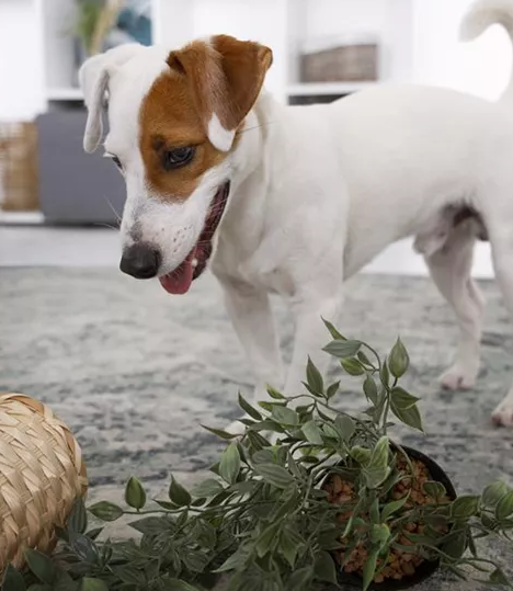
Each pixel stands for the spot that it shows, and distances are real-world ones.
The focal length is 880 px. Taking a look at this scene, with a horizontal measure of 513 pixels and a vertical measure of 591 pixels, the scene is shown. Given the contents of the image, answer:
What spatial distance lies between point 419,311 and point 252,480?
1480 millimetres

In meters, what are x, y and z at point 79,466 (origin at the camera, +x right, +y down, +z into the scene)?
(-0.20, 0.19, 0.99)

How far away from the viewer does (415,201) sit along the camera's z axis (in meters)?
1.40

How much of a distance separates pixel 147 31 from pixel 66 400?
2.96 meters

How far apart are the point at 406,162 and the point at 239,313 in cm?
35

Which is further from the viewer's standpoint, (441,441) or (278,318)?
(278,318)

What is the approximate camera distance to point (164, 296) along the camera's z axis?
250 cm

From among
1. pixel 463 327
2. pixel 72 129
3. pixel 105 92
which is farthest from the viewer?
pixel 72 129

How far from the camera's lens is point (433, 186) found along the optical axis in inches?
55.4

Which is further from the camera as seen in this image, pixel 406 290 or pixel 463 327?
pixel 406 290

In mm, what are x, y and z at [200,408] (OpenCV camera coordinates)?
(-98, 196, 1523)

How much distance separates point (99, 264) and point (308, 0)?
6.16 feet

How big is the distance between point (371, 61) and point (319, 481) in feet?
10.3

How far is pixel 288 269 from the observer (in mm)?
1245

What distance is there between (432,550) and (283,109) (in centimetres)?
68

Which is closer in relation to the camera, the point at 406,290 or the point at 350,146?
the point at 350,146

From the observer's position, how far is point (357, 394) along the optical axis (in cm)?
161

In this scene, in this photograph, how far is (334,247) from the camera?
1268 millimetres

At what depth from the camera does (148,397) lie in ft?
5.19

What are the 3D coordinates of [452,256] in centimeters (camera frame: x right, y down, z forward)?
(37, -7, 167)

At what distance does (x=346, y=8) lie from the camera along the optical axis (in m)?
4.12

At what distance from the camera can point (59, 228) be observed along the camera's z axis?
3.98m

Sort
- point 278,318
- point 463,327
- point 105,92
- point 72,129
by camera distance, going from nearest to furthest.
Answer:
point 105,92 → point 463,327 → point 278,318 → point 72,129
